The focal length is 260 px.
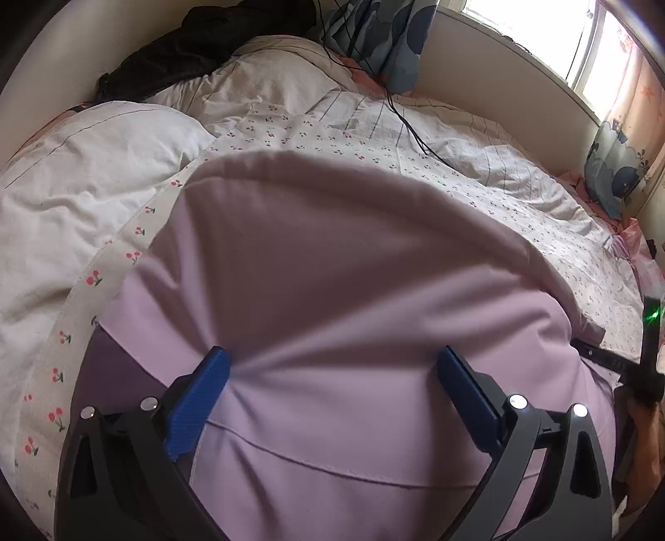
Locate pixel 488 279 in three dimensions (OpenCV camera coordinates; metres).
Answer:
(0.090, 0.000, 0.129)

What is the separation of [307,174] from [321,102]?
43.0 cm

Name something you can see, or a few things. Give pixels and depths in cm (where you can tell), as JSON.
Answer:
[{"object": "large lilac garment", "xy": [353, 291], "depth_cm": 12.6}, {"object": "white pillow", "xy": [104, 167]}, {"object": "black cable", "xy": [412, 129]}]

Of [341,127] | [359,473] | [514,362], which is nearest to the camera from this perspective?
[359,473]

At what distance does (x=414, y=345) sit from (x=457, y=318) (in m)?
0.029

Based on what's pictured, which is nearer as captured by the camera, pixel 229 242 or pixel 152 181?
pixel 229 242

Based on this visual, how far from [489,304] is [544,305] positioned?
0.050 meters

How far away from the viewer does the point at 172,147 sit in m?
0.235

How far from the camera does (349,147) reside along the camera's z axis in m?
0.398

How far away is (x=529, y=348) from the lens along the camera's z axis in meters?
0.116

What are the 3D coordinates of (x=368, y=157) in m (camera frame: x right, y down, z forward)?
(0.058, -0.201, 0.386)

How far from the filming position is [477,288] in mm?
128

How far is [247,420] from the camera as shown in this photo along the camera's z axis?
0.103 m

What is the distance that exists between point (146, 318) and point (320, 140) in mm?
390

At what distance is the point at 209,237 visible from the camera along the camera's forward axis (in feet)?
0.448

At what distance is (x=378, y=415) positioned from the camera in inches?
4.11

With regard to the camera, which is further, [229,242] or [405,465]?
[229,242]

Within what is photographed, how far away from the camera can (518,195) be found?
0.483 meters
